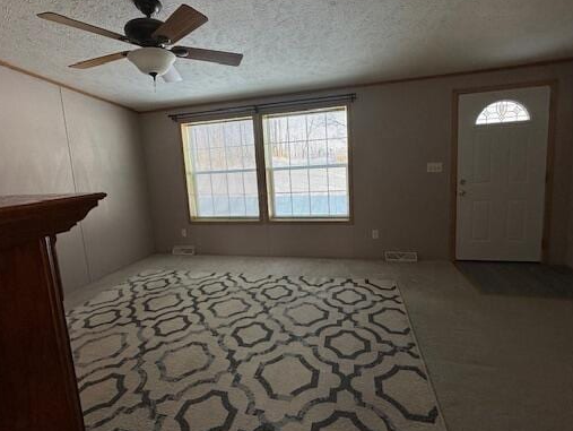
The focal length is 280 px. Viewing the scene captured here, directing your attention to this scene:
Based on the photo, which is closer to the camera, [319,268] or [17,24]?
[17,24]

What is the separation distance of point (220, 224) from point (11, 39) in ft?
9.22

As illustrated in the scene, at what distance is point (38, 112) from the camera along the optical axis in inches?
106

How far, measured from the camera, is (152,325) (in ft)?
7.60

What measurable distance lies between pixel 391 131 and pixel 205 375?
314 centimetres

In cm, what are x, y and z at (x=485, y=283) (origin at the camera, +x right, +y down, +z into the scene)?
(196, 65, 284)

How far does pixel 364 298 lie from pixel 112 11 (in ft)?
9.51

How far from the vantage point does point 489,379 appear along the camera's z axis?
5.43ft

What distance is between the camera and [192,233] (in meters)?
4.27

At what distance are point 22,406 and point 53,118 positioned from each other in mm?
3354

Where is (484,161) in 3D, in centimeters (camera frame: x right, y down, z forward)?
(224, -63, 319)

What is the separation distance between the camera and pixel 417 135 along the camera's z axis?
11.0ft

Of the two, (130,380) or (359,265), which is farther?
(359,265)

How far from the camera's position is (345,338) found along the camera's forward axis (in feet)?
6.71

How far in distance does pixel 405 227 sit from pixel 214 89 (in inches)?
114

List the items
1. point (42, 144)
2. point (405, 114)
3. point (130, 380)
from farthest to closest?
point (405, 114), point (42, 144), point (130, 380)

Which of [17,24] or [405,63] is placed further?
[405,63]

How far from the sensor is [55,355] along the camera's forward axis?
0.56 metres

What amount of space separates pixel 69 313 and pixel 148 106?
2744 mm

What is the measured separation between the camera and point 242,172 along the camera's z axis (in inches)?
157

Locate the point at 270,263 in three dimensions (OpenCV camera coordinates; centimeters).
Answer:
(-21, 61, 372)

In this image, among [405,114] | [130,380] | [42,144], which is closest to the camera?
[130,380]

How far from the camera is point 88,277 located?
3276 millimetres
